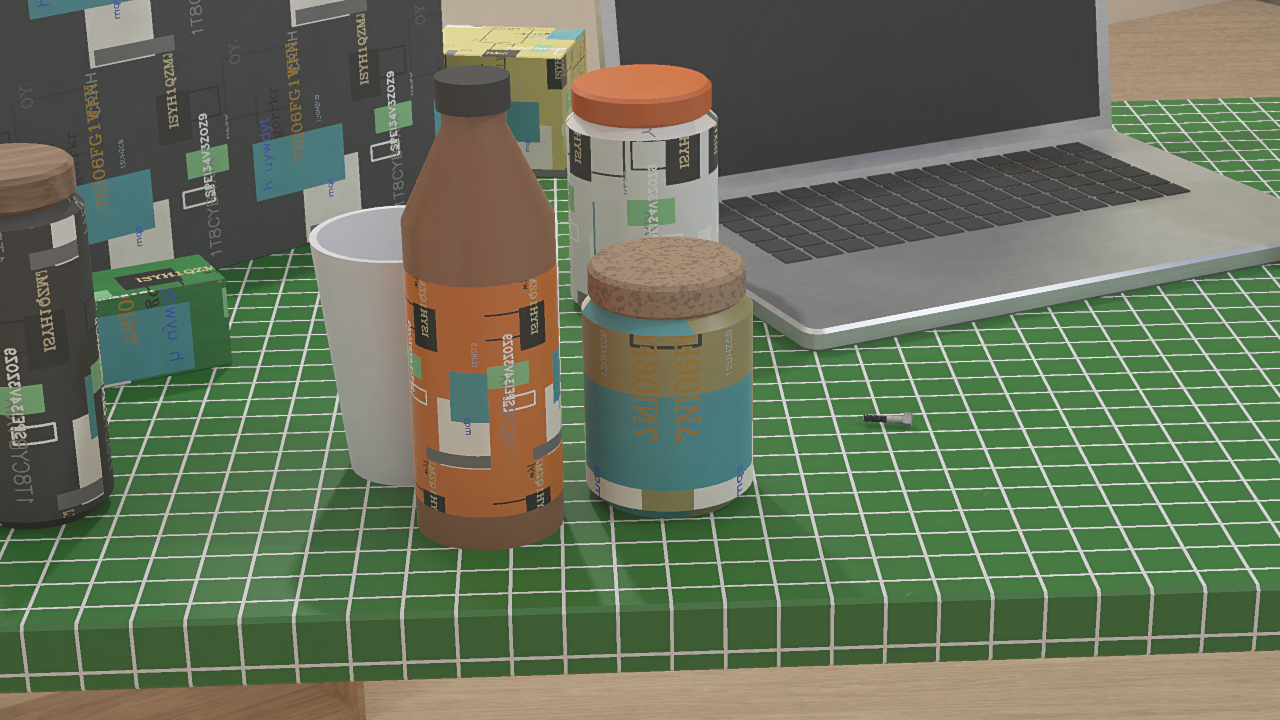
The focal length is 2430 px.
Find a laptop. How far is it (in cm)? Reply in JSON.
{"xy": [933, 161], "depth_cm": 145.1}
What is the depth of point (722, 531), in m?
1.01
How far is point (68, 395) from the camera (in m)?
1.00
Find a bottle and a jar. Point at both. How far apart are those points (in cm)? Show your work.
Bottle: pixel (482, 327), depth ≈ 96.1 cm
Jar: pixel (639, 160), depth ≈ 120.0 cm
Gap across the image ≈ 10.6 cm
Depth gap = 120.0 - 96.1 = 23.9 cm
Distance = sqrt(gap across the image^2 + depth gap^2) = sqrt(10.6^2 + 23.9^2) = 26.1 cm
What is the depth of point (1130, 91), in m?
4.82
